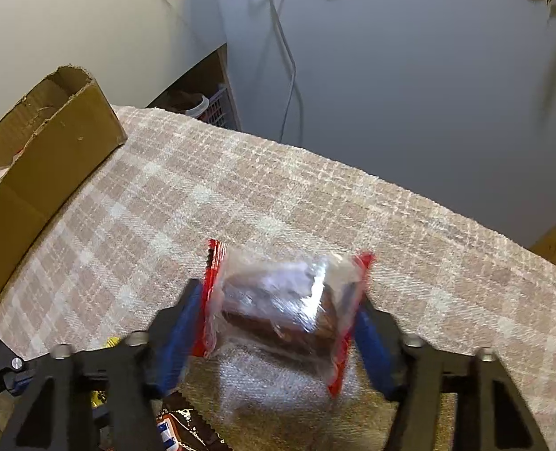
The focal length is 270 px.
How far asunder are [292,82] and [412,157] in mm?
327

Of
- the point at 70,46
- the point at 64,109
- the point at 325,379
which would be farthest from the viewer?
the point at 70,46

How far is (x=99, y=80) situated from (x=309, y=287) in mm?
460

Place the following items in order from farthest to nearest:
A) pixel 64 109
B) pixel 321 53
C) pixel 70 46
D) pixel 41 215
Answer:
1. pixel 321 53
2. pixel 70 46
3. pixel 41 215
4. pixel 64 109

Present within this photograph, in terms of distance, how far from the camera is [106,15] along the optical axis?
26.7cm

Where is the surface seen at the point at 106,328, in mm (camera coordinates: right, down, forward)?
(-97, 60, 125)

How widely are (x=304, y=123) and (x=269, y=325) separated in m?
0.65

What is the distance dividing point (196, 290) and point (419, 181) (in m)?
0.65

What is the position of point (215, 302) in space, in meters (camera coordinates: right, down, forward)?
(-0.023, 0.029, 0.099)

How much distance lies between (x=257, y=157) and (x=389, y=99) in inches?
17.55

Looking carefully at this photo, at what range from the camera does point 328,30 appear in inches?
16.54

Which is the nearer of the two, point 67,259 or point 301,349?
point 301,349

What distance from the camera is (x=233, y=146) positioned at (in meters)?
0.18

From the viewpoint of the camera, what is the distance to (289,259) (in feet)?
0.45

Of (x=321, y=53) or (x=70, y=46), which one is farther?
(x=321, y=53)

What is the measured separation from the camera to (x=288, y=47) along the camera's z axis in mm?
493

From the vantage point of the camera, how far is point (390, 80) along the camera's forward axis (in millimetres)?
445

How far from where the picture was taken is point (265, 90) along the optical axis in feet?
2.07

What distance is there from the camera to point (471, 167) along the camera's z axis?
48.5 centimetres

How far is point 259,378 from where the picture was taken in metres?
0.11

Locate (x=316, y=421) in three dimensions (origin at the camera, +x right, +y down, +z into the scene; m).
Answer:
(0.018, 0.088, 0.098)

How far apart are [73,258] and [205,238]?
102 mm
